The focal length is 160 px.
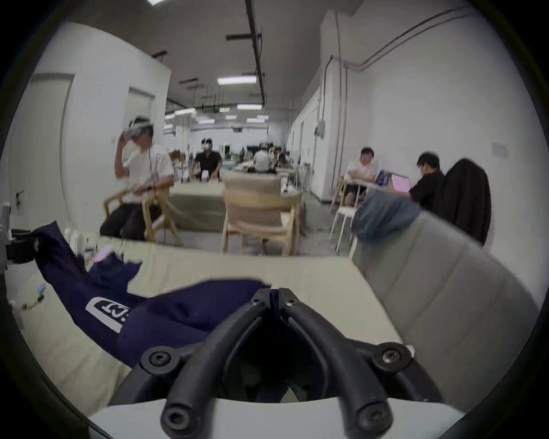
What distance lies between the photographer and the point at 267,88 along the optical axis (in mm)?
5764

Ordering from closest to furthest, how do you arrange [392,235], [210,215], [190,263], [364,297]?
[392,235] → [364,297] → [190,263] → [210,215]

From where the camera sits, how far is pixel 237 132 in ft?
20.928

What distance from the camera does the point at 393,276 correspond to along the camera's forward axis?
43.9cm

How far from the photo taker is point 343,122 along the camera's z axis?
2677 mm

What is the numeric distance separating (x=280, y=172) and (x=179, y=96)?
6.958 meters

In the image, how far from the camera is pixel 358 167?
224.6 centimetres

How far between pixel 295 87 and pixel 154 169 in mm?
7509

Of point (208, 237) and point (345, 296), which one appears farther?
point (208, 237)

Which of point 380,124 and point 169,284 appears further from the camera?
point 380,124

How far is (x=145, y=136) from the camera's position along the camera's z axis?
0.901 m

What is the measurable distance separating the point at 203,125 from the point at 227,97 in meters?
1.702

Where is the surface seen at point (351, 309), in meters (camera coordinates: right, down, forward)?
(0.271, 0.312, 0.476)

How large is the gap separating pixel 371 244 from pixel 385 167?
216.4cm

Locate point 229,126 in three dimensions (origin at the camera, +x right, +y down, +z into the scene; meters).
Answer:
(-2.004, -4.127, 6.267)

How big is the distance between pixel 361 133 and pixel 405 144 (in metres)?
1.361

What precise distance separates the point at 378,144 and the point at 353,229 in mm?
2497

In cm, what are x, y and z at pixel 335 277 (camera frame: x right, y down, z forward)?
(26.1, 24.6, 64.1)

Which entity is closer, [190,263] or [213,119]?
[190,263]

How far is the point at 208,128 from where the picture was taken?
20.441ft

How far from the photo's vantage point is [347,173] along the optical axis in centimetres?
236.3

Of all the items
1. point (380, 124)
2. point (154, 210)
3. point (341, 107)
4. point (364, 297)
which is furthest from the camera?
point (341, 107)

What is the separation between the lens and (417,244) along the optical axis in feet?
1.152
